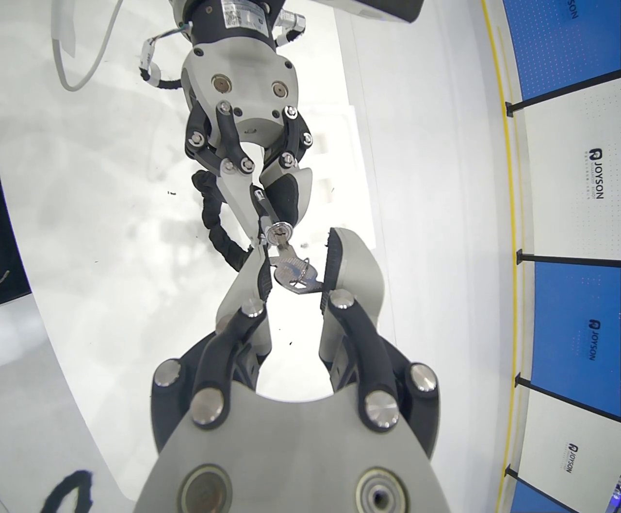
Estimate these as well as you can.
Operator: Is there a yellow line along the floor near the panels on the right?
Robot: Yes, a yellow line runs beside the panels.
Operator: Which is closer to the camera if you compare pixel (439, 250) and the point at (291, 271)?
Robot: point at (291, 271)
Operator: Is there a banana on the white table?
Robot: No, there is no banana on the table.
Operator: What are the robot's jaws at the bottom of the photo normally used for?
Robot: gripping and holding objects
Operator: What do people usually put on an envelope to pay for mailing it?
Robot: a postage stamp
